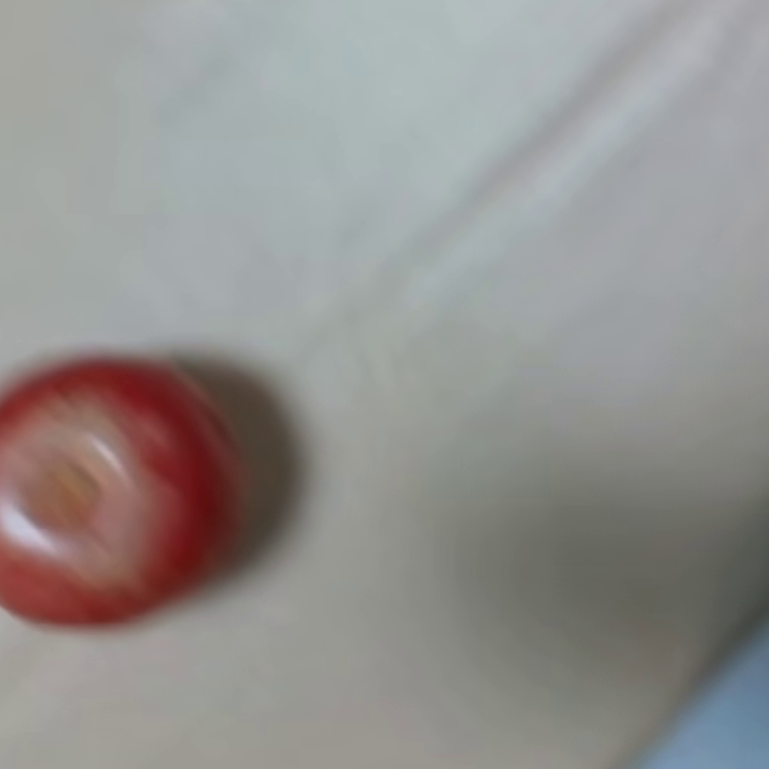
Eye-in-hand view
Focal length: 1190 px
What distance lies between the red apple at x=101, y=488 and the tips of the gripper? Answer in a sentence. Answer: Measured at the fingertips, my distance to the red apple at x=101, y=488 is 17.1 centimetres.
